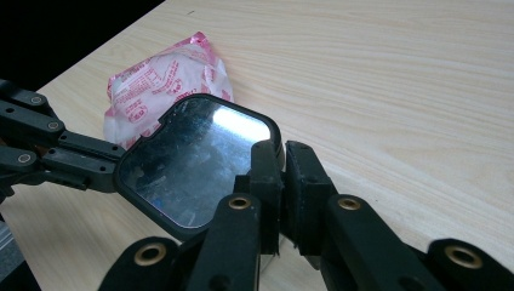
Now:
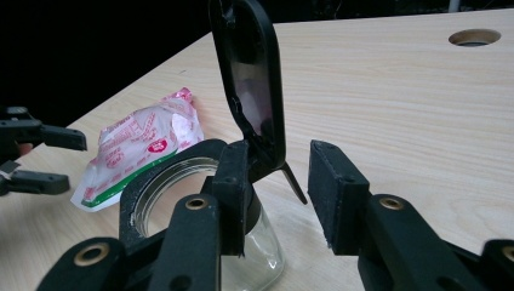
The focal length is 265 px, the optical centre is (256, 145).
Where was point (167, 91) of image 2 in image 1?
[176, 35]
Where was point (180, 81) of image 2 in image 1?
[189, 24]
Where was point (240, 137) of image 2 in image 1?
[269, 92]
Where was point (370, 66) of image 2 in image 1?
[410, 16]
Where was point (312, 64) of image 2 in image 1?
[342, 11]
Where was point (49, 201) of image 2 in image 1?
hidden
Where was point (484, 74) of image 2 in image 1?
out of view
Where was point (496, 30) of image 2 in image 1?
out of view
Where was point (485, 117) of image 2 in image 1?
out of view
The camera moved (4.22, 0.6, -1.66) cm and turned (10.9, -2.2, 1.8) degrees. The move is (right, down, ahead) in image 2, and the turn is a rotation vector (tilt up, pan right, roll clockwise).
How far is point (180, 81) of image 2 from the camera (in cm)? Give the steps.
In image 1: (189, 24)
Lens distortion: small
Without the rotation = (189, 24) rotated by (-10.9, 2.2, -1.8) degrees = (201, 83)
Disparity in x = 201 - 180 = 21 px
Pixels from centre = 201 - 256 = -55 px
Depth = (focal length * move right - pixels from centre * move ahead) / disparity = (265 * 4.22 - (-55) * (-1.66)) / 21 = (1118.3 - 91.3) / 21 = 1027 / 21 = 48.9 cm
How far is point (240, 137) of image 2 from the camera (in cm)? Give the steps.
In image 1: (269, 92)
Lens distortion: small
Without the rotation = (269, 92) rotated by (-10.9, 2.2, -1.8) degrees = (278, 143)
Disparity in x = 278 - 240 = 38 px
Pixels from centre = 278 - 256 = 22 px
Depth = (focal length * move right - pixels from centre * move ahead) / disparity = (265 * 4.22 - 22 * (-1.66)) / 38 = (1118.3 - (-36.52)) / 38 = 1154.82 / 38 = 30.4 cm
